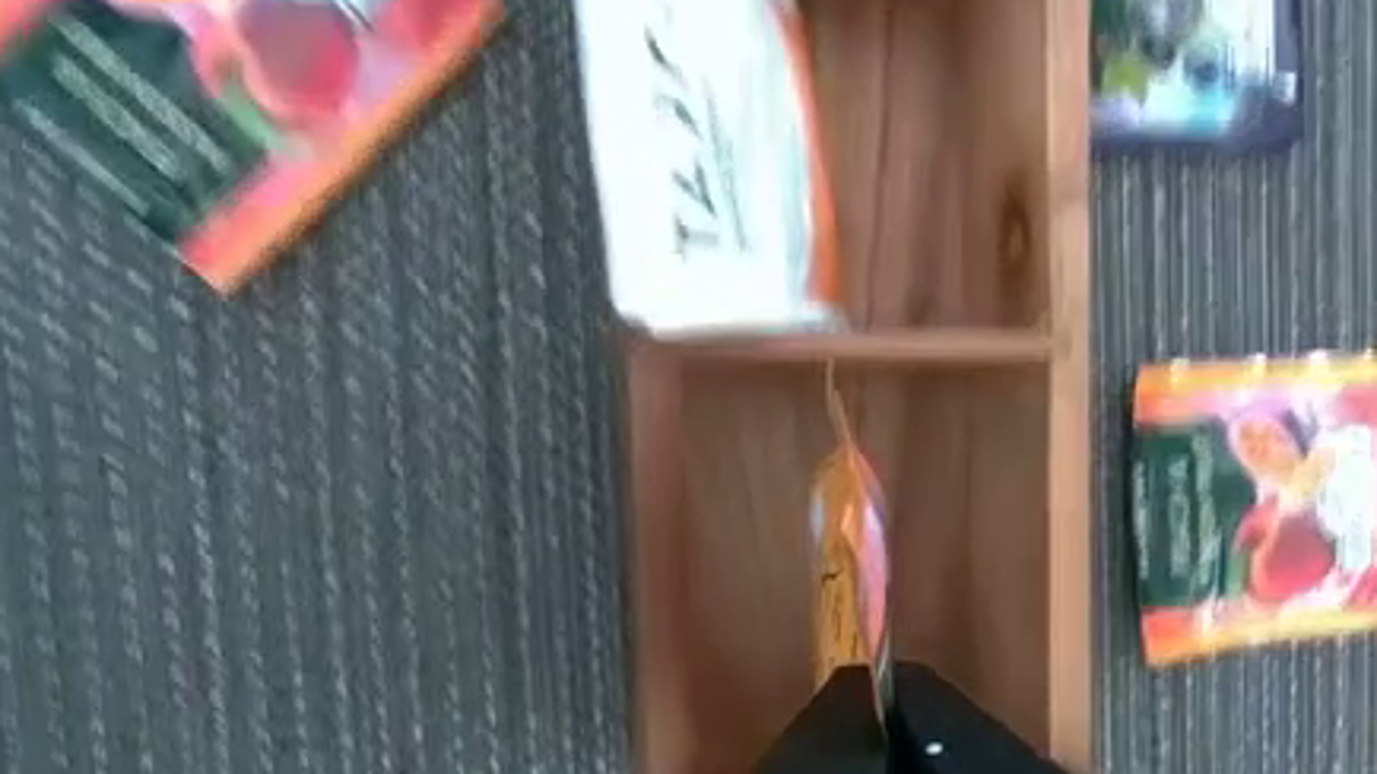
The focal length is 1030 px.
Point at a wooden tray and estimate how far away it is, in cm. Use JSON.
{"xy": [950, 23], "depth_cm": 20.5}
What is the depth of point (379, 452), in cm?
19.6
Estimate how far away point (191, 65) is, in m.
0.182
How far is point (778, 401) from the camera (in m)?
0.209
